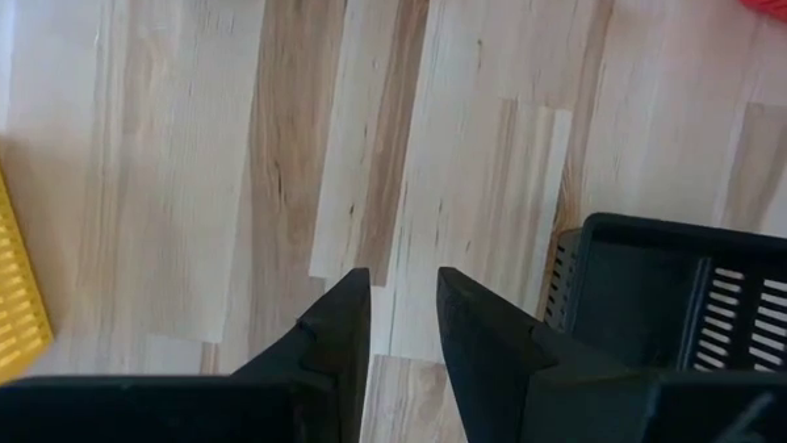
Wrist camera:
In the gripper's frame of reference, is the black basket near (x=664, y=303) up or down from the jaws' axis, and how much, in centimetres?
down by 7.4
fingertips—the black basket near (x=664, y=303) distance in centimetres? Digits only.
20.8
